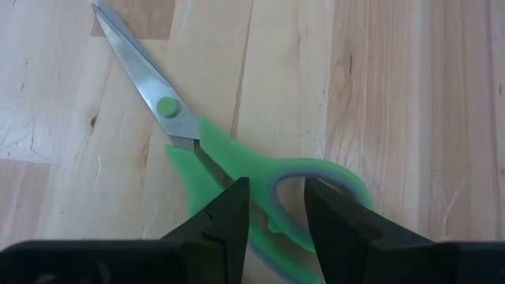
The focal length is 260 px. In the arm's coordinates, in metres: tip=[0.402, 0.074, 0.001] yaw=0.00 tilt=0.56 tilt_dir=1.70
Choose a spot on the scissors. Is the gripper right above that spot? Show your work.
Scissors: pixel (236, 170)
Going straight down, the gripper lands at: (277, 187)
Offset right in the picture ≈ -0.018 m
Offset up in the picture ≈ 0.008 m
Picture right, in the arm's axes = (cos(yaw), sin(yaw)) = (cos(0.00), sin(0.00)) = (1.000, 0.000)
Picture up, in the arm's axes = (-sin(yaw), cos(yaw)) = (0.000, 1.000)
Move = offset right × picture right + offset up × picture up = -0.018 × (1.000, 0.000) + 0.008 × (0.000, 1.000) = (-0.018, 0.008) m
Goal = tip + move = (0.402, 0.074) + (-0.018, 0.008) = (0.384, 0.082) m
Distance to move = √((-0.018)² + 0.008²) = 0.01970 m
Lined up (within 0.02 m)? 0.01970 < 0.02, so yes
